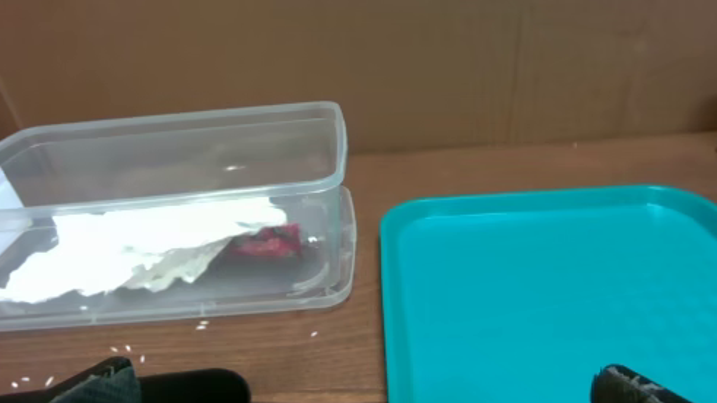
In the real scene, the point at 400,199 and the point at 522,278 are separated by 169 millimeters, point to point.
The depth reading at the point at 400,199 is 505 millimeters.
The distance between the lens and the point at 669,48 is 553 millimeters.
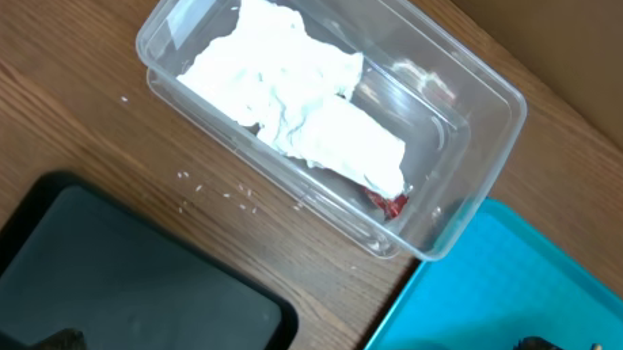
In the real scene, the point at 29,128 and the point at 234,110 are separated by 195 millimeters, point to point.
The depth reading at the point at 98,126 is 431 millimeters.
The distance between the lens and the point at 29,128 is 417 millimeters.
